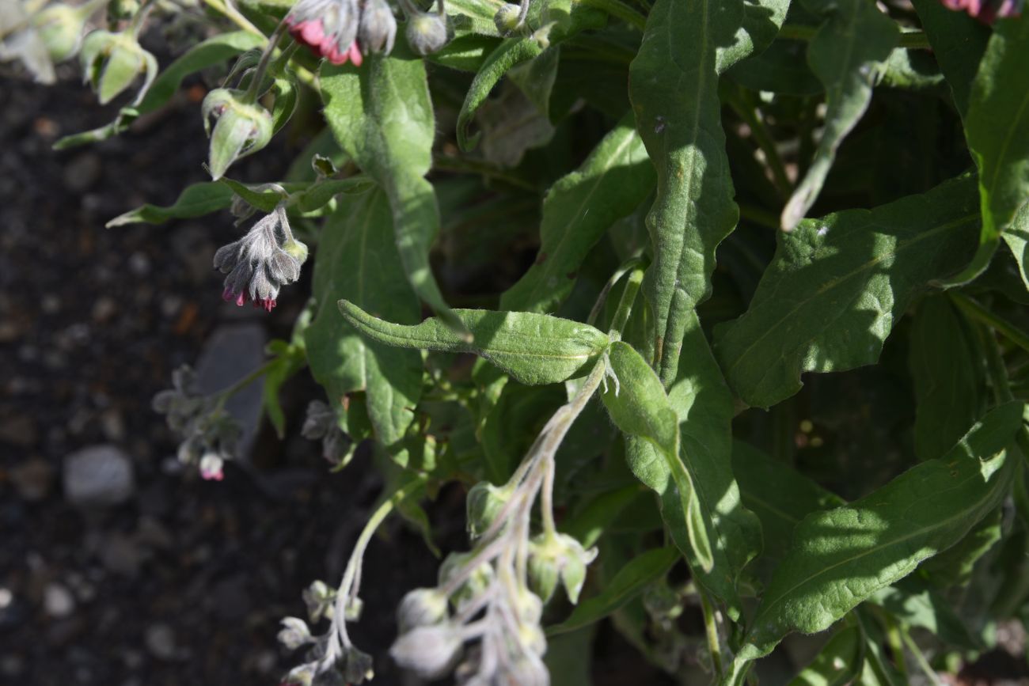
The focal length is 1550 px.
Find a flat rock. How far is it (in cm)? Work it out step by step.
Pixel: (98, 476)
Edge pixels: (64, 479), (132, 473)
Size in pixels = sqrt((132 - 64)**2 + (479 - 473)**2) = 68 px
True size ~ 3.0 cm
Distance from the camera = focal length * true size / size in pixels = 1550 * 3.0 / 68 = 68.4 cm
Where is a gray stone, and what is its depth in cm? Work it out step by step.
Pixel: (230, 369)
Edge pixels: (229, 324), (247, 455)
Size in pixels = sqrt((247 - 229)**2 + (455 - 324)**2) = 132 px
True size ~ 6.0 cm
Distance from the camera = focal length * true size / size in pixels = 1550 * 6.0 / 132 = 70.5 cm
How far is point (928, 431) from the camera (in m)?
0.452
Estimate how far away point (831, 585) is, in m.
0.394
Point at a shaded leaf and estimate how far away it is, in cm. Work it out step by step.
Pixel: (884, 535)
Edge pixels: (734, 662), (1019, 424)
Size in pixels = sqrt((1019 - 734)**2 + (662 - 424)**2) = 371 px
True size ~ 9.6 cm
Distance from the camera = focal length * true size / size in pixels = 1550 * 9.6 / 371 = 40.1 cm
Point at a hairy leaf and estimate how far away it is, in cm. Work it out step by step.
Pixel: (704, 471)
Edge pixels: (689, 312), (730, 615)
Size in pixels = sqrt((730 - 689)**2 + (615 - 312)**2) = 306 px
True size ~ 7.9 cm
Distance from the camera = focal length * true size / size in pixels = 1550 * 7.9 / 306 = 40.0 cm
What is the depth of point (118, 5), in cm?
42.6
